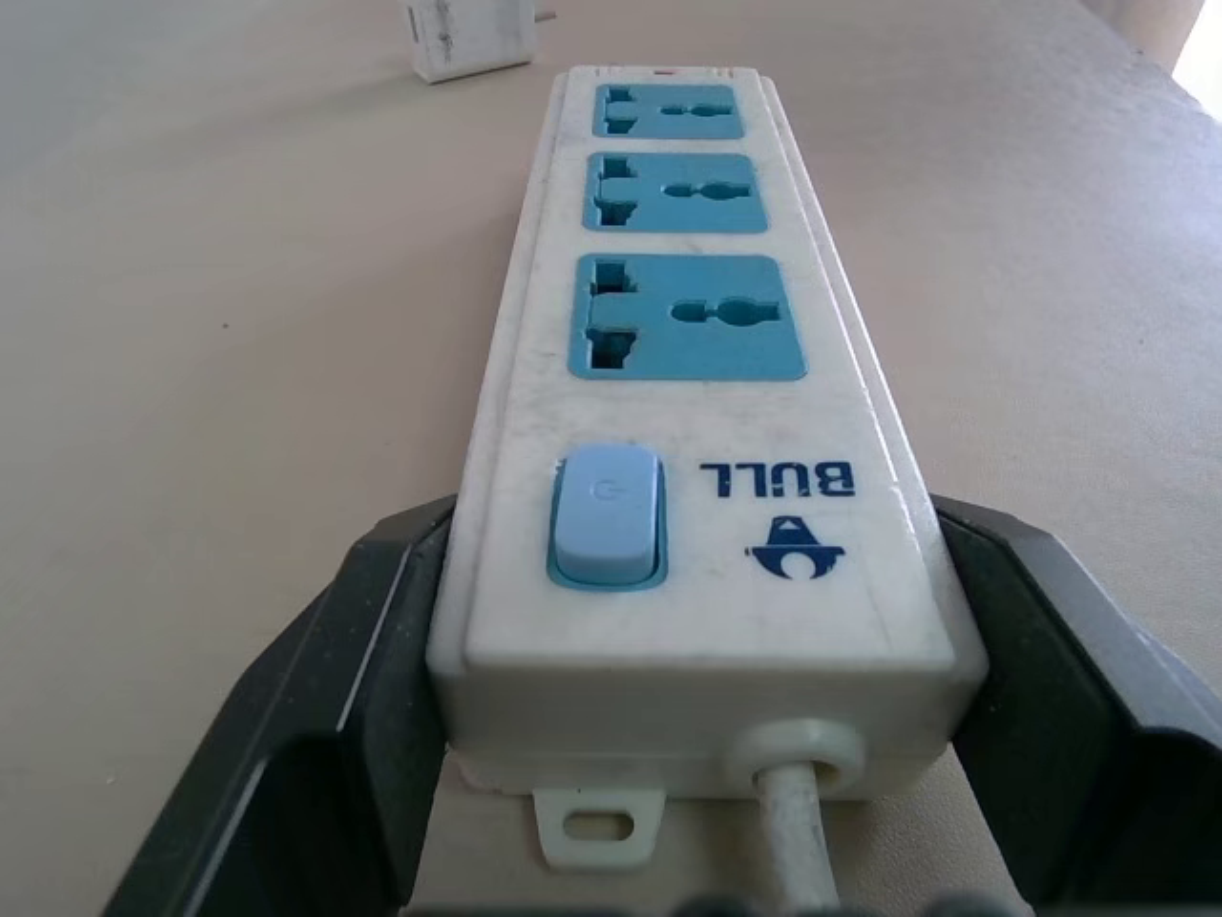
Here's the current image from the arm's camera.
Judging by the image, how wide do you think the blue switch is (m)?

0.01 m

